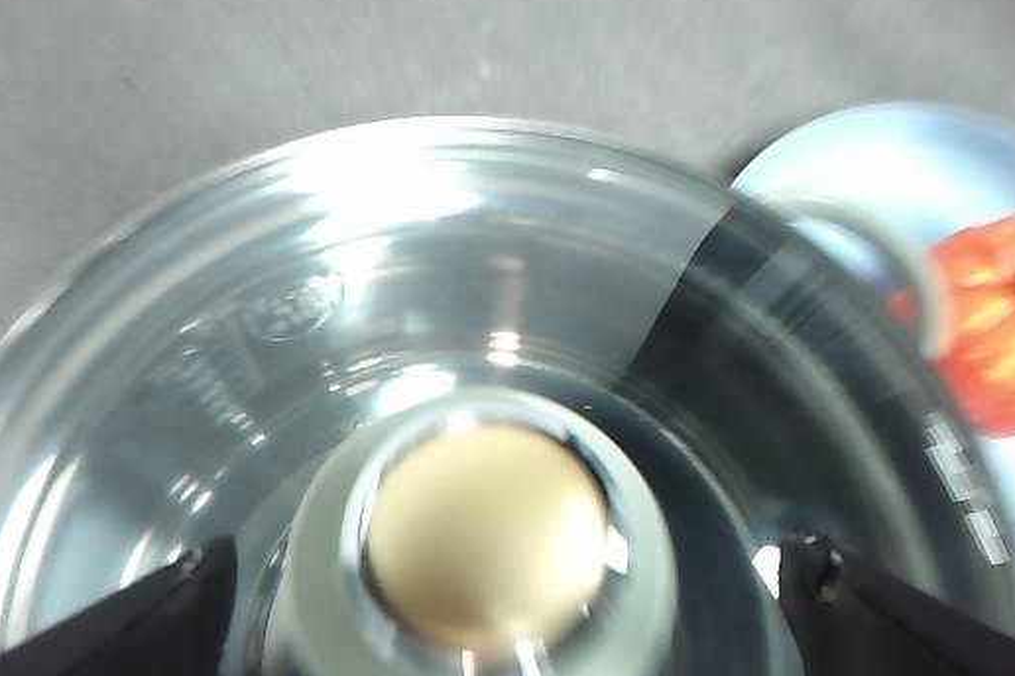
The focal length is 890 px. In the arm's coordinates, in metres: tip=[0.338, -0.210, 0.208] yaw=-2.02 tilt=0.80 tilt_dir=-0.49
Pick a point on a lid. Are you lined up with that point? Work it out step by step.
Lid: at (264, 419)
Spot straight below the gripper: (511, 562)
Gap right in the image ≈ -0.065 m
Gap up in the image ≈ 0.064 m
Image right, in the arm's axes = (cos(yaw), sin(yaw)) = (cos(-2.02), sin(-2.02)) = (-0.434, -0.901)
Image up, in the arm's axes = (-sin(yaw), cos(yaw)) = (0.901, -0.434)
Move = gap right × image right + gap up × image up = -0.065 × (-0.434, -0.901) + 0.064 × (0.901, -0.434) = (0.086, 0.031) m
Goal = tip + move = (0.338, -0.210) + (0.086, 0.031) = (0.424, -0.179) m
Length of the move = √(0.086² + 0.031²) = 0.091 m
Lined up (within 0.02 m)? 0.091 ≥ 0.02, so no
